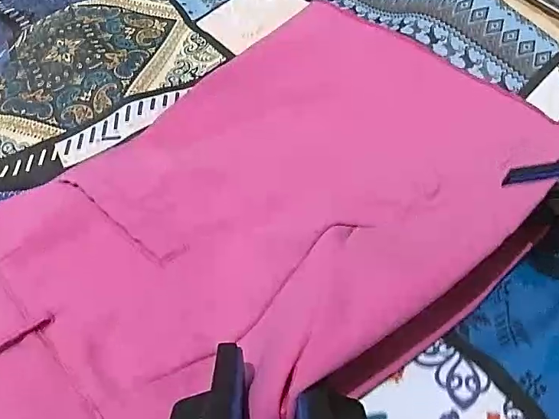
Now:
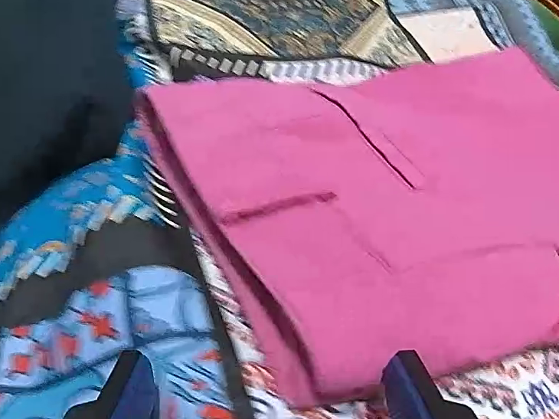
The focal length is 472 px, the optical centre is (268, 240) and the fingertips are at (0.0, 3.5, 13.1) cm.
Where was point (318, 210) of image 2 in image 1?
[31, 345]
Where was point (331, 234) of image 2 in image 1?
[43, 370]
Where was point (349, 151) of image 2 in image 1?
[89, 243]
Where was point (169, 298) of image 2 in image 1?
out of view
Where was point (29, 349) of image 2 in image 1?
out of view
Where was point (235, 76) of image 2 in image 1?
[26, 175]
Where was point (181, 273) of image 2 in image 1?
out of view
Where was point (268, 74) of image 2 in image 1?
[58, 156]
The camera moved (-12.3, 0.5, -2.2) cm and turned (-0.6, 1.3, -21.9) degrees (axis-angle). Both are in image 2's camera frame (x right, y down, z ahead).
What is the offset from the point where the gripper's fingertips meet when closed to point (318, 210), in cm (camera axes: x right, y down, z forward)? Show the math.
Match in image 1: (31, 345)
Lens distortion: too large to triangulate
Depth ≈ 18.4 cm
Right of the camera = (x - centre x) · depth / focal length = (318 - 268) · 18.4 / 472 = 1.9 cm
Down from the camera = (y - centre y) · depth / focal length = (210 - 240) · 18.4 / 472 = -1.2 cm
From the fingertips = (right, down, depth) - fingertips = (1.9, -1.2, 18.4) - (0.0, 3.5, 13.1) = (1.9, -4.7, 5.3) cm
Is that point where the fingertips would close? no
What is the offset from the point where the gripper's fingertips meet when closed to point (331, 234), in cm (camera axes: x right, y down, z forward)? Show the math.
Match in image 1: (43, 370)
Lens distortion: too large to triangulate
Depth ≈ 17.3 cm
Right of the camera = (x - centre x) · depth / focal length = (331 - 268) · 17.3 / 472 = 2.3 cm
Down from the camera = (y - centre y) · depth / focal length = (234 - 240) · 17.3 / 472 = -0.2 cm
From the fingertips = (right, down, depth) - fingertips = (2.3, -0.2, 17.3) - (0.0, 3.5, 13.1) = (2.3, -3.7, 4.2) cm
Is that point where the fingertips would close? no
